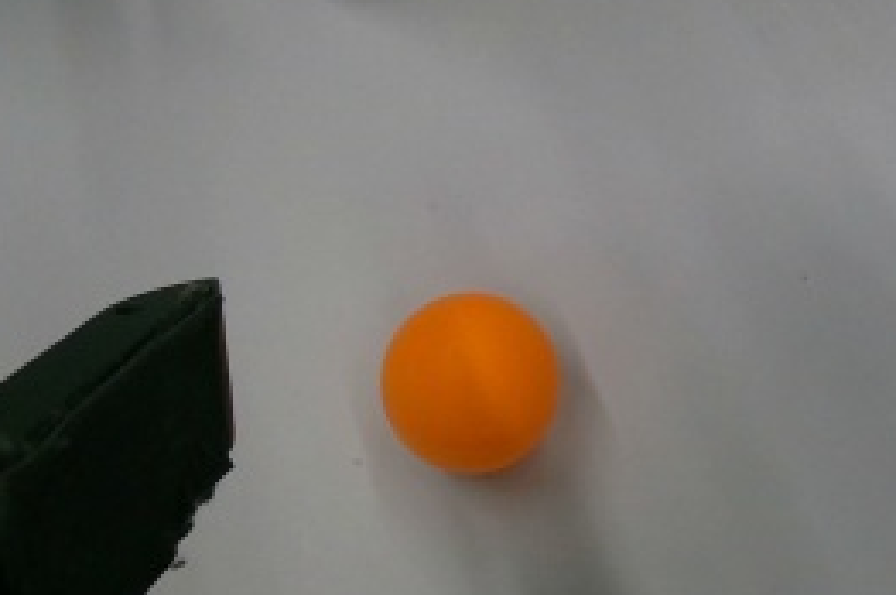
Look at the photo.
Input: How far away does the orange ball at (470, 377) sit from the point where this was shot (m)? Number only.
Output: 0.152
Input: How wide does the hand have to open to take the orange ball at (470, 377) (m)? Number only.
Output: 0.037
